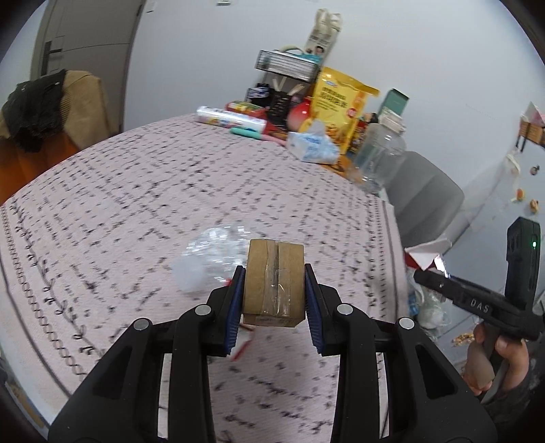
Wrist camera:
How far does the camera sit from point (376, 192)? [millimetres] Tell me briefly.
Close to 540 mm.
How far does point (306, 310) sit from point (213, 123)? [millimetres] Answer in a sentence.
That's roughly 569 mm.
In this picture, how far from the camera is point (213, 123)? [millimetres] Answer in a sentence.
The camera is 535 mm from point (213, 123).
